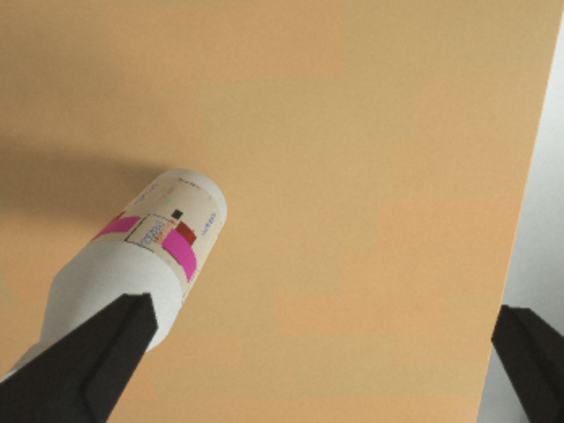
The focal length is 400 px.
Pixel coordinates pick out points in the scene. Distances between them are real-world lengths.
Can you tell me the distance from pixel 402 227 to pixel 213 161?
0.133 meters

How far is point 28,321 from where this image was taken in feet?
1.136

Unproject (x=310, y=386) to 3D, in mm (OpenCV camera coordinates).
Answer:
(26, 156, 348)

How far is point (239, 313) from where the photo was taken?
31.8cm

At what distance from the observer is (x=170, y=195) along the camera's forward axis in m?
0.233

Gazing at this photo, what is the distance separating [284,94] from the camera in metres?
0.239

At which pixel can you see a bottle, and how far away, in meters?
(138, 258), 0.180 meters

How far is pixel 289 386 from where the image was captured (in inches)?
13.81

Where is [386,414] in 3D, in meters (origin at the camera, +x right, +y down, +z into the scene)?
(0.097, 0.189, 0.355)

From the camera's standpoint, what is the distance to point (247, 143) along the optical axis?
0.255m

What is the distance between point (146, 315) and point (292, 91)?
0.522 feet

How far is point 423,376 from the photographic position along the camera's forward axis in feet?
1.079

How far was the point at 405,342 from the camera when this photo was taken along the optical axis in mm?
314
